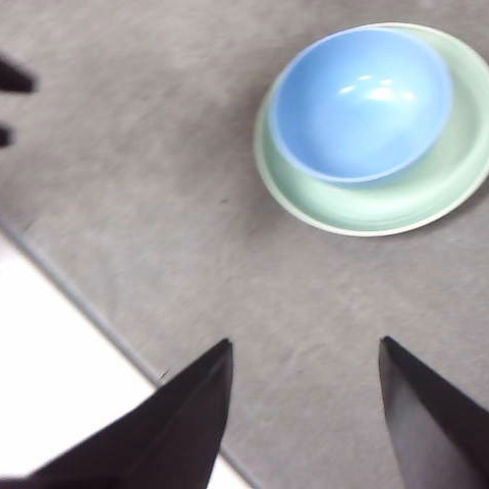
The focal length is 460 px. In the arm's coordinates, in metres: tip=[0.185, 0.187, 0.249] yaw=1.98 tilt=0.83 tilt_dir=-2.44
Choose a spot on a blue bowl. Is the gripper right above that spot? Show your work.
Blue bowl: pixel (360, 106)
Spot straight below the gripper: (398, 411)
Error right in the picture ≈ -0.013 m
Error up in the picture ≈ 0.251 m
Picture right, in the arm's axes = (cos(yaw), sin(yaw)) = (cos(1.98), sin(1.98)) = (-0.398, 0.917)
Picture up, in the arm's axes = (-sin(yaw), cos(yaw)) = (-0.917, -0.398)
Move = error right × picture right + error up × picture up = -0.013 × (-0.398, 0.917) + 0.251 × (-0.917, -0.398) = (-0.225, -0.112) m
Goal = tip + move = (0.185, 0.187) + (-0.225, -0.112) = (-0.040, 0.075) m
Distance to move = √((-0.225)² + (-0.112)²) = 0.251 m
Lined up (within 0.02 m)? 0.251 ≥ 0.02, so no
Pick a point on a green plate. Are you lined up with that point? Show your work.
Green plate: pixel (398, 204)
Spot straight below the gripper: (398, 411)
Error right in the picture ≈ 0.012 m
Error up in the picture ≈ 0.154 m
Picture right, in the arm's axes = (cos(yaw), sin(yaw)) = (cos(1.98), sin(1.98)) = (-0.398, 0.917)
Picture up, in the arm's axes = (-sin(yaw), cos(yaw)) = (-0.917, -0.398)
Move = error right × picture right + error up × picture up = 0.012 × (-0.398, 0.917) + 0.154 × (-0.917, -0.398) = (-0.146, -0.050) m
Goal = tip + move = (0.185, 0.187) + (-0.146, -0.050) = (0.039, 0.137) m
Distance to move = √((-0.146)² + (-0.050)²) = 0.154 m
Lined up (within 0.02 m)? 0.154 ≥ 0.02, so no
